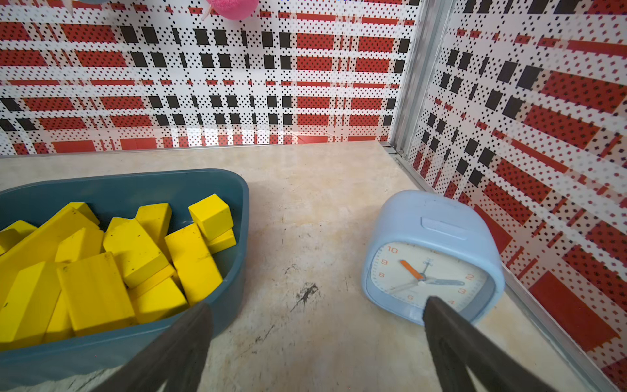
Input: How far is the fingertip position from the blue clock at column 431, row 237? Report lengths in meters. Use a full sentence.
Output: The separation between the fingertips and the blue clock at column 431, row 237 measures 0.098 m.
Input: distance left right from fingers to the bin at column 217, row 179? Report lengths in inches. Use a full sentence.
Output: In the left-right direction, the bin at column 217, row 179 is displaced from the claw by 4.4 in to the left.
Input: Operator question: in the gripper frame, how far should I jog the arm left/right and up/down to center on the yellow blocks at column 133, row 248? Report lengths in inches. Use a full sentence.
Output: To line the gripper up with the yellow blocks at column 133, row 248 in its own frame, it should move 6.3 in to the left and 1.5 in down.
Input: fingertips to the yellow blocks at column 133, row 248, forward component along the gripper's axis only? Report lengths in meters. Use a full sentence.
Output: The along-axis distance from the fingertips to the yellow blocks at column 133, row 248 works out to 0.087 m.
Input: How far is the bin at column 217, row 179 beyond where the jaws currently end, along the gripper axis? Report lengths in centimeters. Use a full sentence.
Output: The forward distance from the fingertips along the gripper's axis to the bin at column 217, row 179 is 16.0 cm.
